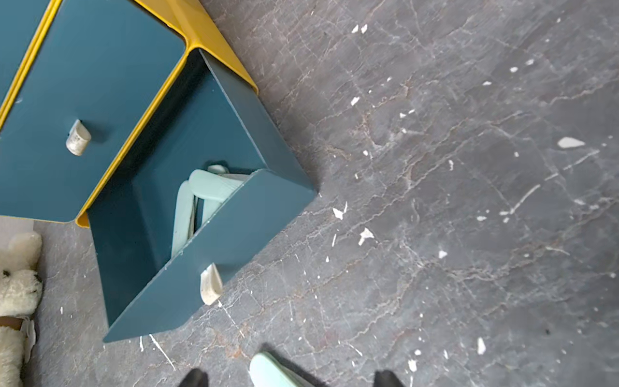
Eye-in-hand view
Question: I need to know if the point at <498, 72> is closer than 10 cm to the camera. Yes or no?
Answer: No

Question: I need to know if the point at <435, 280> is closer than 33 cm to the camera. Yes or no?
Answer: Yes

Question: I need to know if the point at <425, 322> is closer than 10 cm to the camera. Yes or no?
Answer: No

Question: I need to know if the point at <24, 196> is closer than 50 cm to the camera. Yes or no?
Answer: Yes

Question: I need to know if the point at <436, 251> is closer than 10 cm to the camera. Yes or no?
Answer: No

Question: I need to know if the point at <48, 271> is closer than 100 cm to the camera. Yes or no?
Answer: Yes

